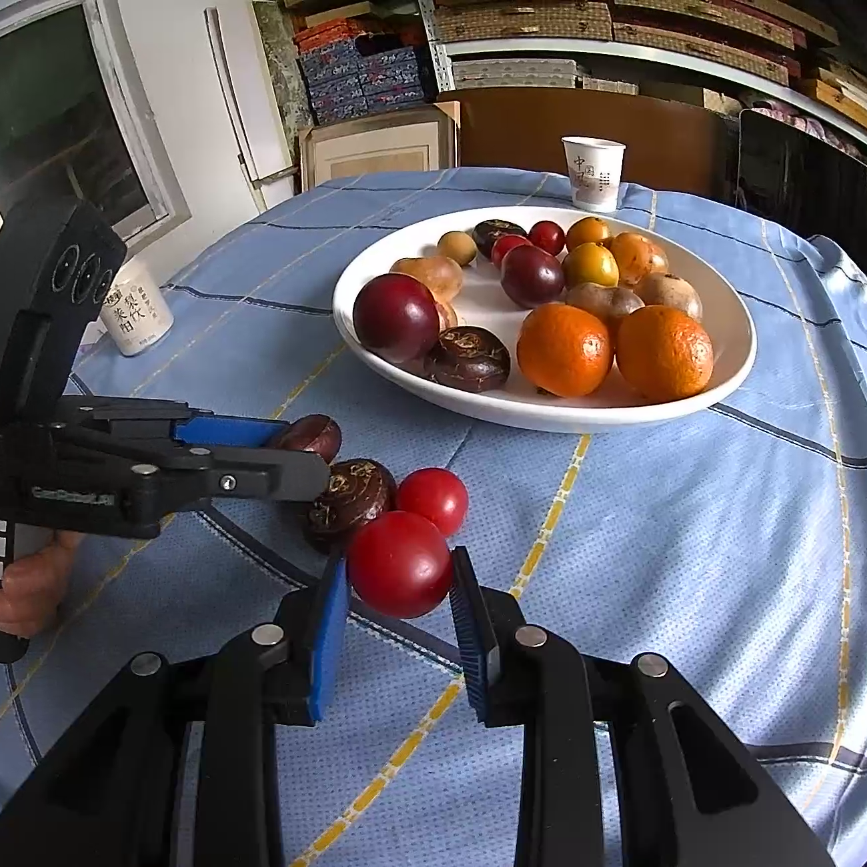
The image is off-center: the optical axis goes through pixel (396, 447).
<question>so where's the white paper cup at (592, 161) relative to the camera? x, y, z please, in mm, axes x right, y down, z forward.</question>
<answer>204, -313, 320</answer>
